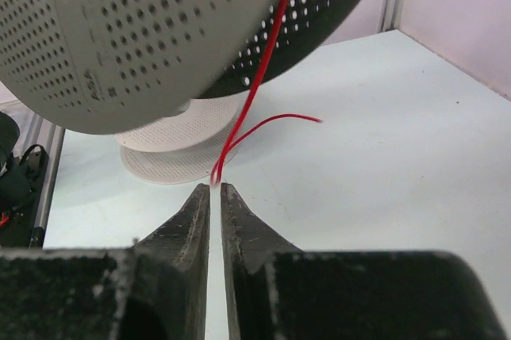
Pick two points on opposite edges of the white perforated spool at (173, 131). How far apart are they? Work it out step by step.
True size ~ 16.0 cm
Opposite edges: (135, 149), (238, 102)
Size in the image = sqrt((238 - 135)**2 + (149 - 102)**2) = 113 px
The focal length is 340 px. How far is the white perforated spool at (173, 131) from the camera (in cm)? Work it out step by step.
Distance = focal length * true size / size in the image = 340 * 16.0 / 113 = 48.1 cm
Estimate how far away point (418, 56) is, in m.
0.641
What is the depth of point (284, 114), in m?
0.566
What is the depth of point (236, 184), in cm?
46.8
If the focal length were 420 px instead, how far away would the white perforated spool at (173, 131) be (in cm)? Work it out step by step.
Distance = focal length * true size / size in the image = 420 * 16.0 / 113 = 59.5 cm
